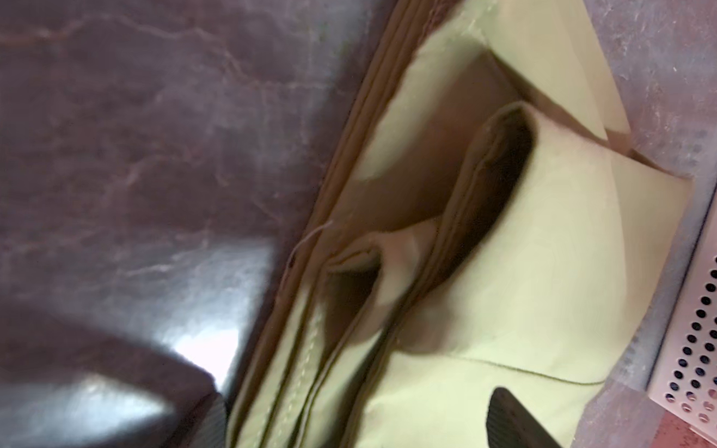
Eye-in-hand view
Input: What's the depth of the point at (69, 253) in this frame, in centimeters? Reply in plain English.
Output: Measured from the camera, the point at (69, 253) is 7 cm away.
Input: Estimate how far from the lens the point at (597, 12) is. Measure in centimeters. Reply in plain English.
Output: From the lens, the point at (597, 12) is about 15 cm away.
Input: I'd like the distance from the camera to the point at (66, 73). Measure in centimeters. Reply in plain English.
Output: The distance between the lens and the point at (66, 73) is 6 cm.
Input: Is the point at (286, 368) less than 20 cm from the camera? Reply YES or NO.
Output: YES.
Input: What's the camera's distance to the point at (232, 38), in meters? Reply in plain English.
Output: The camera sees the point at (232, 38) at a depth of 0.07 m.
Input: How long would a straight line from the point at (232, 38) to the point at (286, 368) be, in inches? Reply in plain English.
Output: The point at (232, 38) and the point at (286, 368) are 3 in apart.
